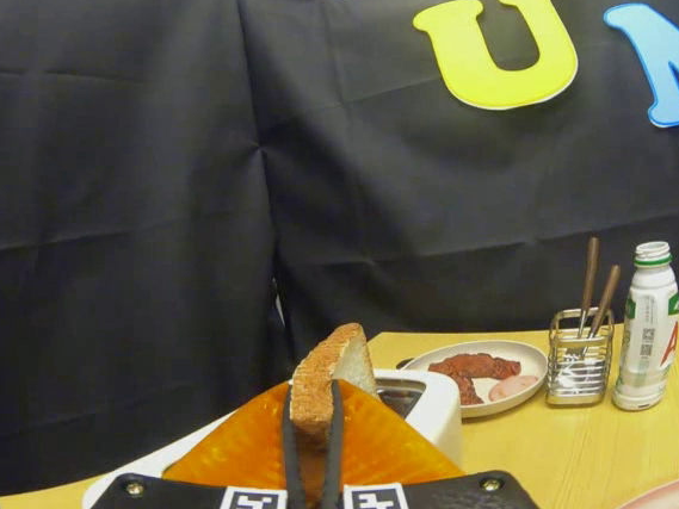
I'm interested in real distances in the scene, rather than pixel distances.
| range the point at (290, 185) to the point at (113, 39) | 56.0 centimetres |
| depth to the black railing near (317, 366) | no black railing in view |
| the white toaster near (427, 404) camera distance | 18.5 centimetres |
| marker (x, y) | marker not found |
